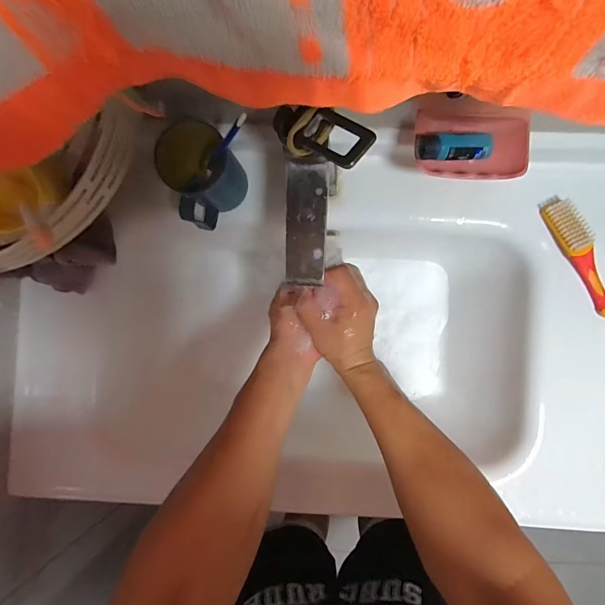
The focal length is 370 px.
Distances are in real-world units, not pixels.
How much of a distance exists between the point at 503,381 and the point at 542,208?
244 mm

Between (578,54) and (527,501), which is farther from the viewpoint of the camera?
(527,501)

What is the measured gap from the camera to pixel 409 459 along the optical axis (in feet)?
1.145

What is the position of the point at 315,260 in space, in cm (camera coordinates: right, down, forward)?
(1.6, -4.1, 38.0)

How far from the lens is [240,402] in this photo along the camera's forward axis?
397 mm

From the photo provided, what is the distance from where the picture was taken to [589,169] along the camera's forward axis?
0.471 metres

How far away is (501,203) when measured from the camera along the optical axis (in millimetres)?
563

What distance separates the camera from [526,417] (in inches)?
18.44

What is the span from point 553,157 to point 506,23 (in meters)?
0.479

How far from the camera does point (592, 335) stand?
0.453 meters

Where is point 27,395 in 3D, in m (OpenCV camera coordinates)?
(-0.364, 0.128, 0.536)

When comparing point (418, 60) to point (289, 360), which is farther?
point (289, 360)

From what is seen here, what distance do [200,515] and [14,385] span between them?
0.376m

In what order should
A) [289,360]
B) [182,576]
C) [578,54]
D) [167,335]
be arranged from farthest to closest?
[167,335] → [289,360] → [182,576] → [578,54]

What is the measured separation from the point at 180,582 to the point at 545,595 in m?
0.279

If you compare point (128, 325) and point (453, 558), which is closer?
point (453, 558)

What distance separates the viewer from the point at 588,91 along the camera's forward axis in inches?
6.16

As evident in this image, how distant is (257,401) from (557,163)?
1.707 ft

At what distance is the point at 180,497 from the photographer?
34.1cm

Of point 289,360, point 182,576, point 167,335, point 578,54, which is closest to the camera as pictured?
point 578,54

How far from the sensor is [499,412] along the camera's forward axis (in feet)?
1.626

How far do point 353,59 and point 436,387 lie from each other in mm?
537

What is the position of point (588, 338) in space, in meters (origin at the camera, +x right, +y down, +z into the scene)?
(0.384, 0.049, 0.454)
